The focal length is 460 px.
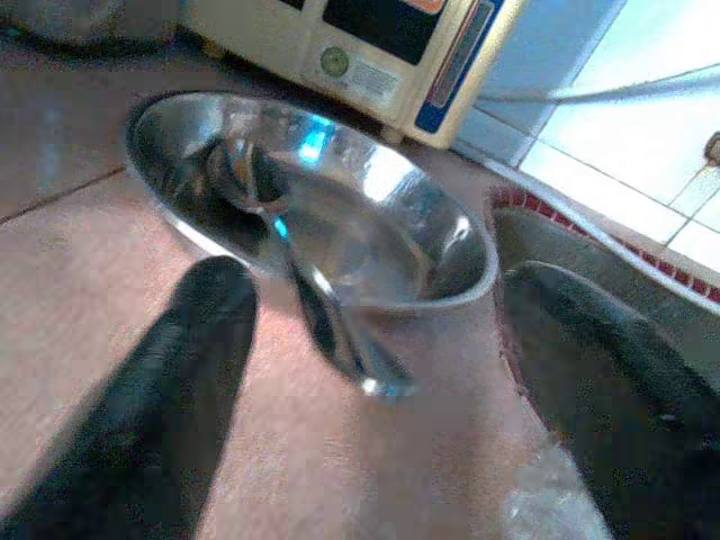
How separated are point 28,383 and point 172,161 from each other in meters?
0.107

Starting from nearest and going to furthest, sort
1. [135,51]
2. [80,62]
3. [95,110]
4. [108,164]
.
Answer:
[108,164], [95,110], [80,62], [135,51]

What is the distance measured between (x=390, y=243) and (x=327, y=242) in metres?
0.039

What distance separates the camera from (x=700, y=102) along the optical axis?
1.405 feet

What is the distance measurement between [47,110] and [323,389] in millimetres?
178

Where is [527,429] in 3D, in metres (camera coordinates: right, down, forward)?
(0.063, 0.062, 0.175)

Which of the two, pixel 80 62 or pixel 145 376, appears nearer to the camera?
pixel 145 376

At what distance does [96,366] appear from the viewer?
4.74 inches

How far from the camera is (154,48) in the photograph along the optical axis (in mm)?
298

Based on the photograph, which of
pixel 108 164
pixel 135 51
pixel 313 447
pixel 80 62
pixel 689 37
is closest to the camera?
pixel 313 447

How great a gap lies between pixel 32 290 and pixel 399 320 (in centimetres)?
12.8

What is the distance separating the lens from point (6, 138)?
17.6 centimetres

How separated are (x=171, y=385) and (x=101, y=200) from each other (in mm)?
139

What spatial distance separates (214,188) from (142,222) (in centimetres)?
3.8

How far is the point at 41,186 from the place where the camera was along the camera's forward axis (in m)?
0.164

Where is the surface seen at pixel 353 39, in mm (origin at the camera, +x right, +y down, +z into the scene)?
(-7, -151, 299)

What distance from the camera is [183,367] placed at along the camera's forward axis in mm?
63

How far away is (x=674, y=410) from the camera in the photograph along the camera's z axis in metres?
0.059

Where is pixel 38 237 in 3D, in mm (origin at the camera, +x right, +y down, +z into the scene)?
(-105, -10, 146)

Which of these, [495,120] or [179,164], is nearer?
[179,164]

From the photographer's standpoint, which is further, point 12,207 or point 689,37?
point 689,37

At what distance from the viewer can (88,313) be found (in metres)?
0.132

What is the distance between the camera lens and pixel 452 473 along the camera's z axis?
0.141 m
